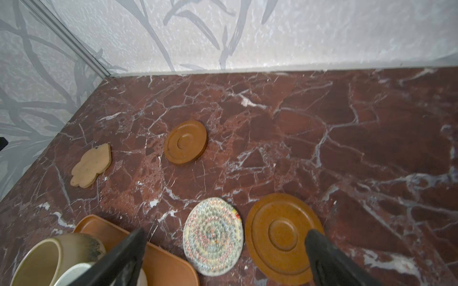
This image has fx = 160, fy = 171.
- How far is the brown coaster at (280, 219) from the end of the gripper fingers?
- Estimated at 0.186 meters.
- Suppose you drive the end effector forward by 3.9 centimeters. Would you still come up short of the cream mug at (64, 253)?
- Yes.
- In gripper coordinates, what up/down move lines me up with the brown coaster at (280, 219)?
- The up/down offset of the brown coaster at (280, 219) from the tool axis, in the end effector's frame, is 0.120 meters down.
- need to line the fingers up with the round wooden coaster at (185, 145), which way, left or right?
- It's left for the round wooden coaster at (185, 145).
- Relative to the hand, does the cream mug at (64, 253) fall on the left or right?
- The cream mug at (64, 253)? left.
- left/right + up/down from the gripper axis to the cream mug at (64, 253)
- Aligning the claw with the cream mug at (64, 253) in the end effector's frame takes 0.228 meters left and 0.151 meters down.
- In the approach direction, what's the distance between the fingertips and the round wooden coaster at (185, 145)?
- Roughly 0.272 meters.
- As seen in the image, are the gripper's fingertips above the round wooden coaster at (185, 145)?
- No.
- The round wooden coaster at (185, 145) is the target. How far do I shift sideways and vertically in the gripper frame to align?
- The gripper should go 0.083 meters left and 0.084 meters down.
